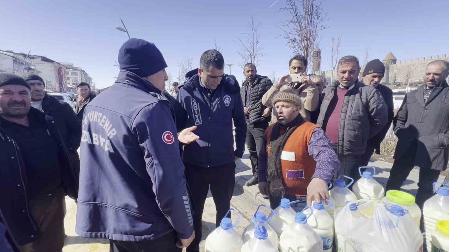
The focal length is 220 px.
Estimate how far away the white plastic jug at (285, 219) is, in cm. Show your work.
Edges: (293, 200), (277, 236)
Real size ~ 22.1 cm
Size in the image = sqrt((293 - 277)**2 + (236 - 200)**2) = 39 px
Depth = focal length * real size / size in the image = 220 * 22.1 / 39 = 124.7 cm
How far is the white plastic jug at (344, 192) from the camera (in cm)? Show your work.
Edges: (341, 175), (341, 207)
Real size ~ 20.8 cm
Size in the image = 207 - 175 = 32 px
Depth = focal length * real size / size in the image = 220 * 20.8 / 32 = 143.0 cm
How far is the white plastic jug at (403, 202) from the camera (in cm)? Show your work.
Edges: (386, 192), (421, 217)
Real size ~ 23.7 cm
Size in the image = sqrt((421 - 386)**2 + (217 - 192)**2) = 43 px
Depth = focal length * real size / size in the image = 220 * 23.7 / 43 = 121.3 cm
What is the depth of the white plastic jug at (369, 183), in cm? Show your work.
Edges: (368, 166), (368, 199)
Real size ~ 22.4 cm
Size in the image = 199 - 166 = 33 px
Depth = focal length * real size / size in the image = 220 * 22.4 / 33 = 149.3 cm
